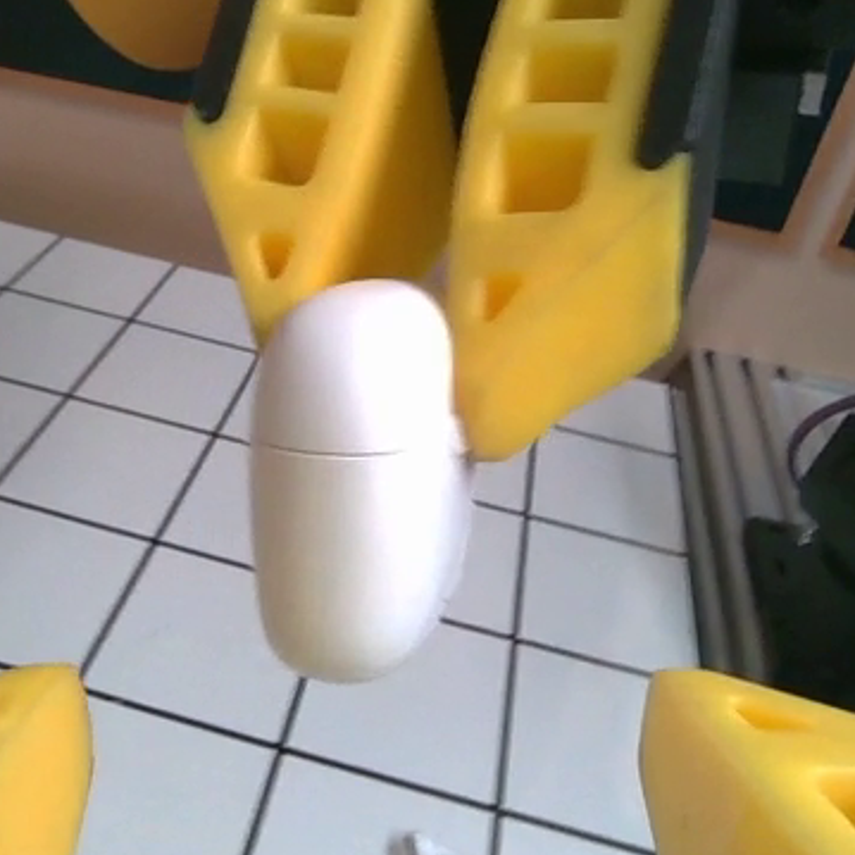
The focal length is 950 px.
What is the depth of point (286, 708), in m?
0.442
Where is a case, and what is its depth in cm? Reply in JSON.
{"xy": [356, 487], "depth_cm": 9.5}
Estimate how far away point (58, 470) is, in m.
0.550
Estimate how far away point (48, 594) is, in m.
0.475
